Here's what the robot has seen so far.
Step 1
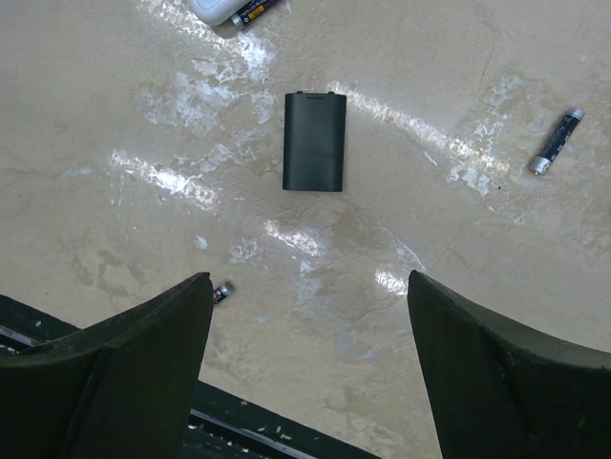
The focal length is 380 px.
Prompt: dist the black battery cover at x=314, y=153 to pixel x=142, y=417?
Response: around 7.3 inches

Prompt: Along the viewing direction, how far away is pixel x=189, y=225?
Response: around 10.5 inches

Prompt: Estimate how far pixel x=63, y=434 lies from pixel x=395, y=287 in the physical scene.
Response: around 9.0 inches

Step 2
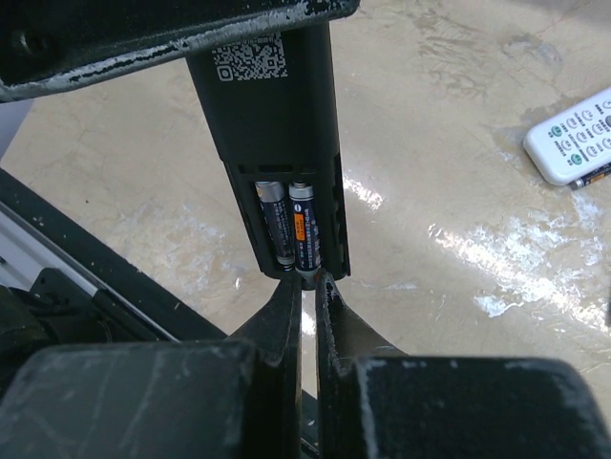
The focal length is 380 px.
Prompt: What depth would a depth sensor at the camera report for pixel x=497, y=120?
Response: around 12.1 inches

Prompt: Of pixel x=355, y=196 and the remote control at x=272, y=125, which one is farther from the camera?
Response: pixel x=355, y=196

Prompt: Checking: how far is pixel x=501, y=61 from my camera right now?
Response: around 12.3 inches

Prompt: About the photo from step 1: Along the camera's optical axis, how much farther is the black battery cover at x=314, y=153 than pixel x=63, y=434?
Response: around 7.1 inches

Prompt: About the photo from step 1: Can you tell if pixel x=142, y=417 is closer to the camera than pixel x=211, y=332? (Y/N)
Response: Y

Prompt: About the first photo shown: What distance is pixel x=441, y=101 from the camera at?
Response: around 9.3 inches

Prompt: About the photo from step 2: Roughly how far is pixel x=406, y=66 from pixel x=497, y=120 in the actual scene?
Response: around 3.7 inches

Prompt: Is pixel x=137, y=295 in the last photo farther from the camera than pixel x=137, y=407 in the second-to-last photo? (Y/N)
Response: Y

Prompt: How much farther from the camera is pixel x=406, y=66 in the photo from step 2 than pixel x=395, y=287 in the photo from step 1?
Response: 2.6 inches

